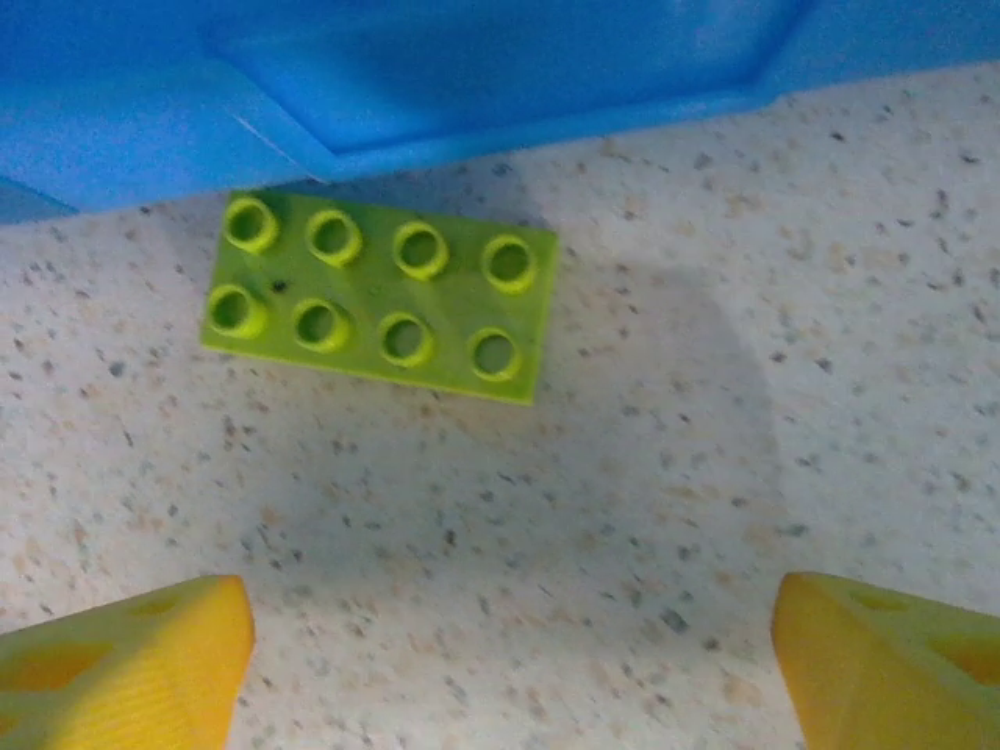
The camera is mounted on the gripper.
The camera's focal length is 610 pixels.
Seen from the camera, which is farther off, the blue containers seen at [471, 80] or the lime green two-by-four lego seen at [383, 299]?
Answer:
lime green two-by-four lego
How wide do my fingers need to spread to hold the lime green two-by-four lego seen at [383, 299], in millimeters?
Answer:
31
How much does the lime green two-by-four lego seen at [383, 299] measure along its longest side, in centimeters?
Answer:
6.3
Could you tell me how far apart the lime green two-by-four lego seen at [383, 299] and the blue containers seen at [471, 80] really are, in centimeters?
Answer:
4.3
